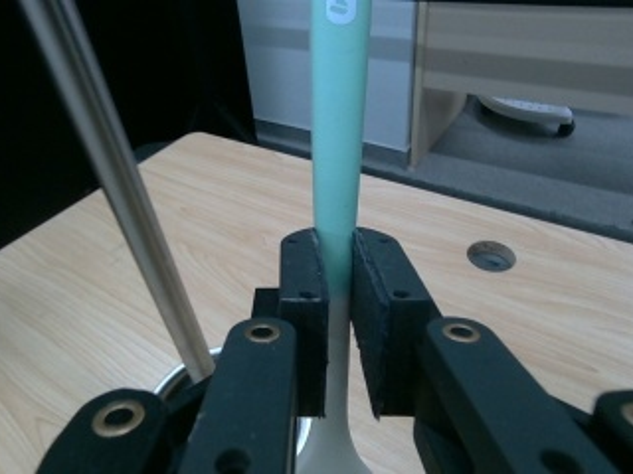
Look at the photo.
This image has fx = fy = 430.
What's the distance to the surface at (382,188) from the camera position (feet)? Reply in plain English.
1.9 feet or so.
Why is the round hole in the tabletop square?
It isn't square; it's round.
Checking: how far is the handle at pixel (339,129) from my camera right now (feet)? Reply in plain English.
The handle at pixel (339,129) sits about 0.3 feet away.
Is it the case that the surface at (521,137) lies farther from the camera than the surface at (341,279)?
yep
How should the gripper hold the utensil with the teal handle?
Grip it firmly enough that it doesn't slip or twist, but without crushing the handle.
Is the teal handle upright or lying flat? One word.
Upright
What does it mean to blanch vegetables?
Boil them briefly, then cool them in ice water.
